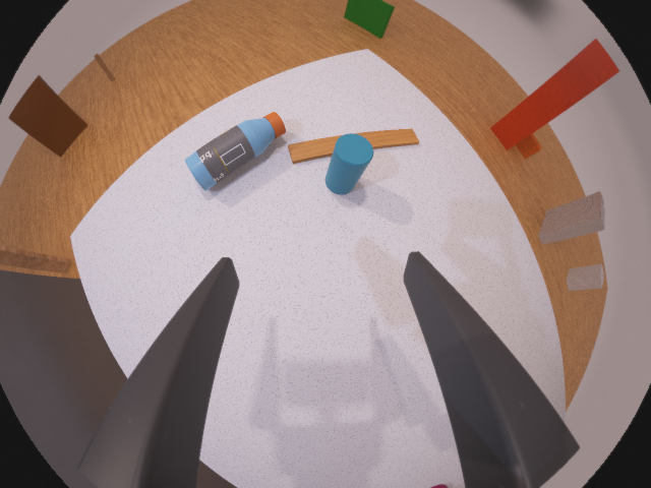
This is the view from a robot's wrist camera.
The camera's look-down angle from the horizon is 78 deg.
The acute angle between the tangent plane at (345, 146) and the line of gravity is 90 deg.
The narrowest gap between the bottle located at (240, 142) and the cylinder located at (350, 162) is 6.5 cm.
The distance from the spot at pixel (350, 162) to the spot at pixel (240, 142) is 11.3 cm.
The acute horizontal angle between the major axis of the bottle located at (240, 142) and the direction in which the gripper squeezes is 36 deg.
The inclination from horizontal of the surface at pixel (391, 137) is 0 deg.
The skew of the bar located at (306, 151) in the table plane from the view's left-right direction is 17 deg.
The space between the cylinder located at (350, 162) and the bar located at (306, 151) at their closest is 1.7 cm.
